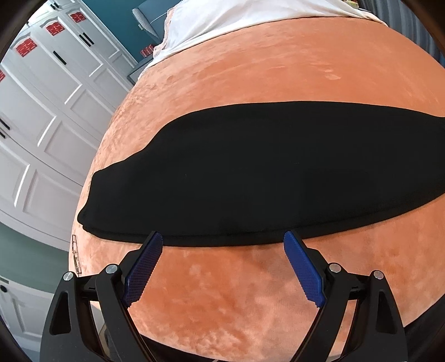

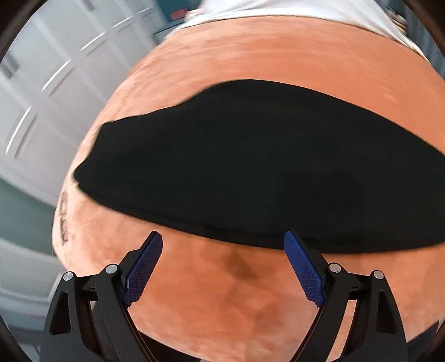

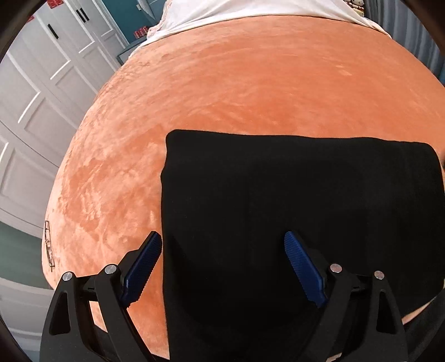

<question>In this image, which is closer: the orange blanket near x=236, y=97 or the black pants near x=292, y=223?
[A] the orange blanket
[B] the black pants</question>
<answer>B</answer>
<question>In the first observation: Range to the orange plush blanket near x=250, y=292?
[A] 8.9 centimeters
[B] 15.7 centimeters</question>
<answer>B</answer>
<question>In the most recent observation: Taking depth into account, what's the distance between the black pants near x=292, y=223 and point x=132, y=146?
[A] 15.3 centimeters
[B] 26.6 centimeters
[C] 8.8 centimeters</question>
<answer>B</answer>
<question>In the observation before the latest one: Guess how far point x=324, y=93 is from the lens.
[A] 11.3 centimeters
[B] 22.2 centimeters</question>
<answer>B</answer>
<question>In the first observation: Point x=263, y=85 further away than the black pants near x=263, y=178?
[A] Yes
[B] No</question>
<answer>A</answer>
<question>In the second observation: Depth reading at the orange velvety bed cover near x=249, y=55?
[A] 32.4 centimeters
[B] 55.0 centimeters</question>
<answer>A</answer>
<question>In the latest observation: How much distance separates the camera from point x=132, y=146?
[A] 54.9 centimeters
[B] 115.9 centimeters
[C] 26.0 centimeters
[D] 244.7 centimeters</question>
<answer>C</answer>
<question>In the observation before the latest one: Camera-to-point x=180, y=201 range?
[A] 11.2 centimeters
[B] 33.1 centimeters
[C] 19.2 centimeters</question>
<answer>C</answer>
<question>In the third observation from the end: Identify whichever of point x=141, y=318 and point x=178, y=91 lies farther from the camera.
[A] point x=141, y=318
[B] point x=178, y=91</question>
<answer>B</answer>
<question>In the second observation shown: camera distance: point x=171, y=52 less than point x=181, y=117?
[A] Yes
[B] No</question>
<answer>B</answer>
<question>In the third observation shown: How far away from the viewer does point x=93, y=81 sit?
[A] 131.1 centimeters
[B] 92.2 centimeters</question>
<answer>B</answer>
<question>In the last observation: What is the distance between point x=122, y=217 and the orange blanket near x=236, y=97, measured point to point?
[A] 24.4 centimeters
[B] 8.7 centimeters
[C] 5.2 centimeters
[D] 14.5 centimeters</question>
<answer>A</answer>
